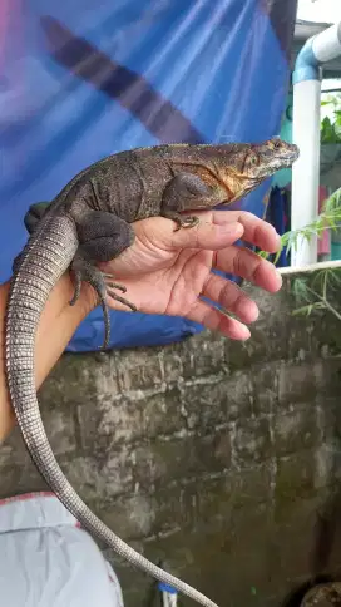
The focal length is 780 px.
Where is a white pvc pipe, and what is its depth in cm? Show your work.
Position in the image: (306, 166)
Edges: (304, 265), (307, 80)
Apparent span = sqrt((307 - 304)^2 + (265 - 80)^2) = 185 px
True span ≈ 50.0 cm
Depth = focal length * true span / apparent span = 780 * 50.0 / 185 = 210.8 cm
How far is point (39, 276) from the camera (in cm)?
127.7
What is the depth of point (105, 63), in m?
1.584
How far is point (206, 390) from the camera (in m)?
2.119
